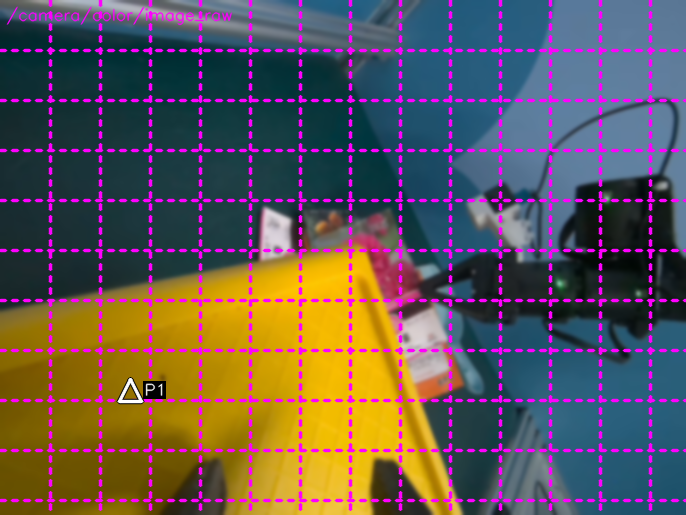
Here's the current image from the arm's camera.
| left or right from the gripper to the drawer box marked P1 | Left. |
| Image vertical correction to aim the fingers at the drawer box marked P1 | Up. |
